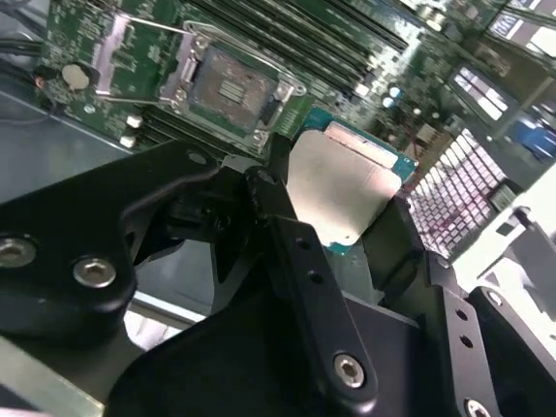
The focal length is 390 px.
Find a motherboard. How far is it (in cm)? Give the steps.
Position in the image: (216, 61)
Edge pixels: (40, 65), (456, 65)
Size in the image = 456 - 40 = 416 px
True size ≈ 32.9 cm
Distance = focal length × true size / size in the image = 390 × 32.9 / 416 = 30.8 cm
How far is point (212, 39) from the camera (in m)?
0.287
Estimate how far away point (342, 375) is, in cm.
6.2
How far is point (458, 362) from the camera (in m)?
0.078
